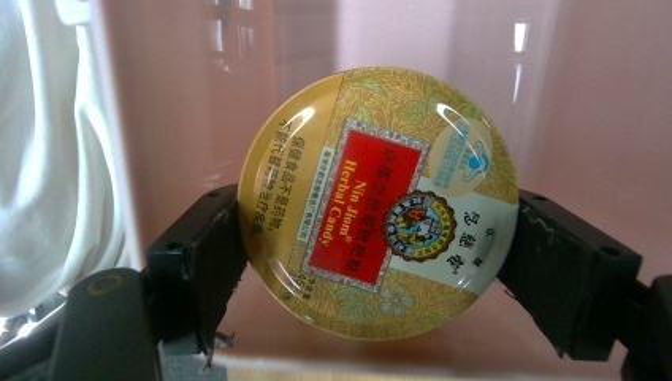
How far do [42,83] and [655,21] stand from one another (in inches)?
12.33

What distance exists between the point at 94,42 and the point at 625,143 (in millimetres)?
295

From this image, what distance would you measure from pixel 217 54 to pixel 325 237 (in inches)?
5.73

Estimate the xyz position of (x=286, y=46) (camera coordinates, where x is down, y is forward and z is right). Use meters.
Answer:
(-0.077, 0.184, -0.026)

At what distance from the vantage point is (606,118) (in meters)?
0.182

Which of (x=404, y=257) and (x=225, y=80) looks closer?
(x=404, y=257)

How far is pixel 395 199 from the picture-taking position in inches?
3.22

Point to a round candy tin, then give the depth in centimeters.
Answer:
(379, 202), 8.2 centimeters

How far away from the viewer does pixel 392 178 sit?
0.081 m

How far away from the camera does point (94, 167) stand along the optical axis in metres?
0.210

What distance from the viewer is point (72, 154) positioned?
19.9 cm

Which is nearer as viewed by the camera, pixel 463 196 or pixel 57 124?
pixel 463 196

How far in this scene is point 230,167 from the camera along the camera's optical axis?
0.205 metres

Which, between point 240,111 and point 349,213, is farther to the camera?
point 240,111

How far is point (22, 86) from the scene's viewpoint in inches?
7.13

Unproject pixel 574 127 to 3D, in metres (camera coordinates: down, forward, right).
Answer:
(-0.034, 0.185, 0.129)

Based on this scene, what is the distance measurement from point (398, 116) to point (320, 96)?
0.018 metres

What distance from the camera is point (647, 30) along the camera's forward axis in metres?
0.169
